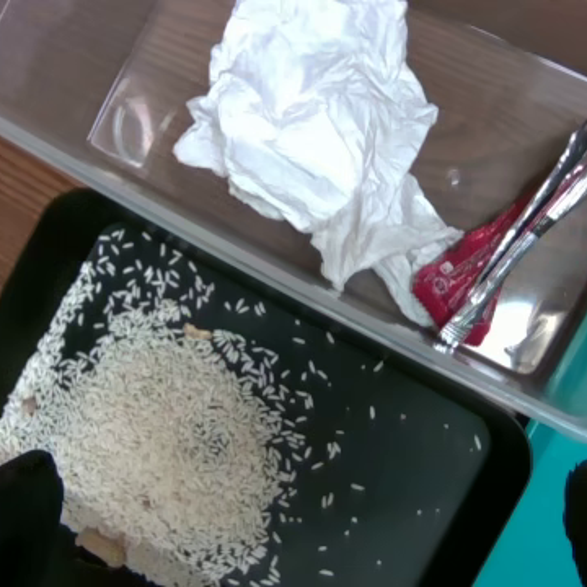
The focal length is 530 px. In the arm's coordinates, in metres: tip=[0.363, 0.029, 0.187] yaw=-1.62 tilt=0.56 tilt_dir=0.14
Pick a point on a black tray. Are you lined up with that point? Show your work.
Black tray: pixel (80, 214)
Spot straight below the gripper: (355, 393)
Gap right in the image ≈ -0.151 m
Gap up in the image ≈ 0.097 m
Image right, in the arm's axes = (cos(yaw), sin(yaw)) = (cos(-1.62), sin(-1.62)) = (-0.049, -0.999)
Image up, in the arm's axes = (-sin(yaw), cos(yaw)) = (0.999, -0.049)
Move = gap right × image right + gap up × image up = -0.151 × (-0.049, -0.999) + 0.097 × (0.999, -0.049) = (0.104, 0.146) m
New position = tip + move = (0.363, 0.029) + (0.104, 0.146) = (0.467, 0.175) m
Length of the move = √(0.104² + 0.146²) = 0.179 m
Lined up (within 0.02 m)? 0.179 ≥ 0.02, so no
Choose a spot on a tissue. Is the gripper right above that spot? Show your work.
Tissue: pixel (312, 114)
Spot straight below the gripper: (355, 393)
Gap right in the image ≈ -0.021 m
Gap up in the image ≈ 0.142 m
Image right, in the arm's axes = (cos(yaw), sin(yaw)) = (cos(-1.62), sin(-1.62)) = (-0.049, -0.999)
Image up, in the arm's axes = (-sin(yaw), cos(yaw)) = (0.999, -0.049)
Move = gap right × image right + gap up × image up = -0.021 × (-0.049, -0.999) + 0.142 × (0.999, -0.049) = (0.143, 0.014) m
New position = tip + move = (0.363, 0.029) + (0.143, 0.014) = (0.506, 0.043) m
Length of the move = √(0.143² + 0.014²) = 0.144 m
Lined up (within 0.02 m)? 0.144 ≥ 0.02, so no
